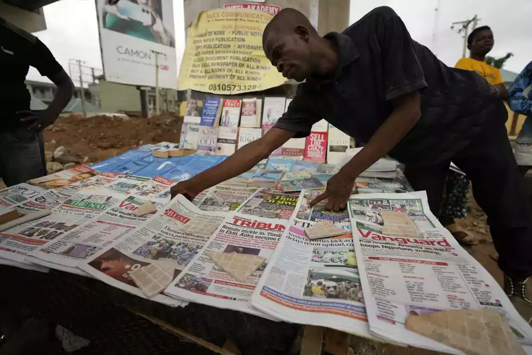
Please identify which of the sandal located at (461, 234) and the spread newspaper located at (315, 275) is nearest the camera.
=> The spread newspaper.
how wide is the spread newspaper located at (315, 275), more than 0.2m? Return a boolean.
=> True
